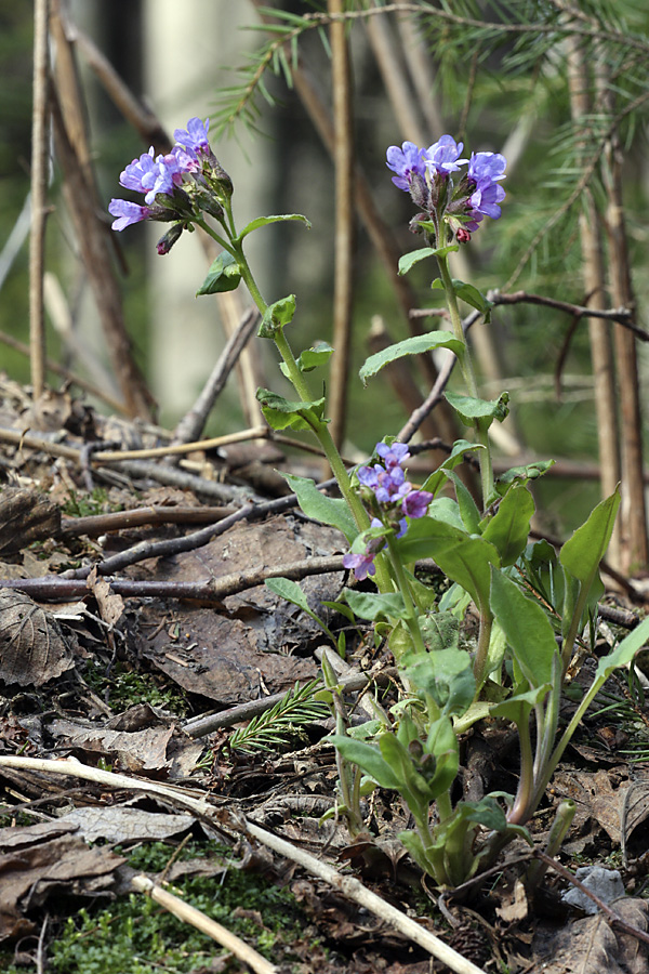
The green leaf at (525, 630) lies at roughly 40.5 cm from the camera.
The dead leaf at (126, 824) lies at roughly 41.8 cm from the camera.
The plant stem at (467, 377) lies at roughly 45.4 cm from the camera.
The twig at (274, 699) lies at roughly 48.3 cm from the camera.
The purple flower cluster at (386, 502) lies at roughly 40.0 cm from the camera.
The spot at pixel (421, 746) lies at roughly 39.3 cm from the camera.
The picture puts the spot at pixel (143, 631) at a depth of 53.1 cm.
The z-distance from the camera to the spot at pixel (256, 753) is 46.9 cm.
